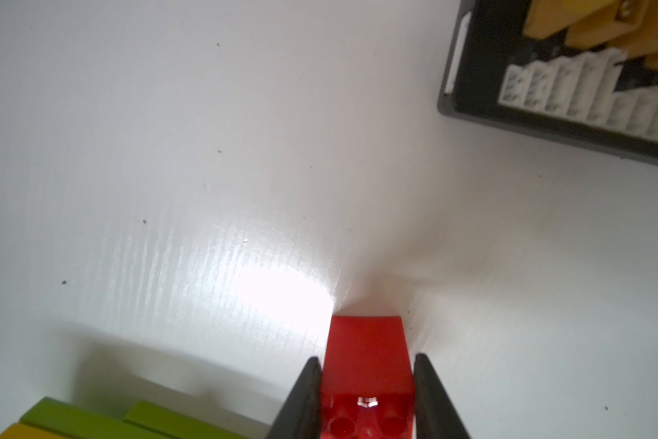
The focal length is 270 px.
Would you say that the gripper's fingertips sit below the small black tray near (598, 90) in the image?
Yes.
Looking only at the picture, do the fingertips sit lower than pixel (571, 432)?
No.
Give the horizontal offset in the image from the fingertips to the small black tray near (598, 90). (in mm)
Best guess: 66 mm to the right.
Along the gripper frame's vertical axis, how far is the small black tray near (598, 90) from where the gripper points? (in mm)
Move 85 mm up.
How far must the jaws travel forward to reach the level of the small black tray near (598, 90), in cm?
2.7 cm along the approach axis.
